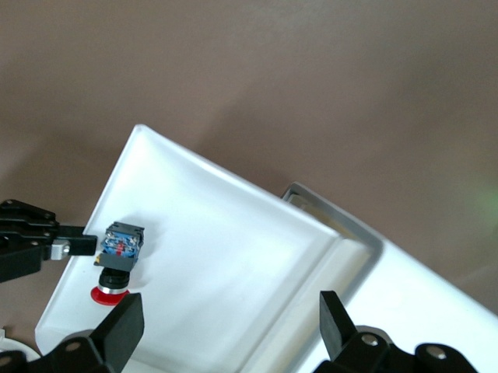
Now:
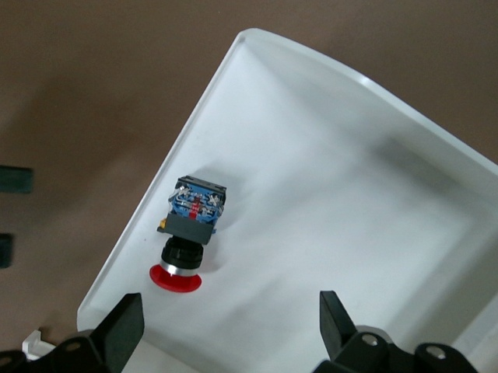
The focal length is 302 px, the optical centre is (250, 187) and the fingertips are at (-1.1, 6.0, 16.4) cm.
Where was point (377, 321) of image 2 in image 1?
[255, 307]
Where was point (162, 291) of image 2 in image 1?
[100, 306]
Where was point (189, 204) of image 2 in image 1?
[115, 245]
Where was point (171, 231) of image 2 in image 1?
[104, 265]
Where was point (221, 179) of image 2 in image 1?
[141, 222]
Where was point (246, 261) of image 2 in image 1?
[165, 277]
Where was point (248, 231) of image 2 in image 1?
[165, 256]
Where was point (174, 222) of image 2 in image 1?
[105, 258]
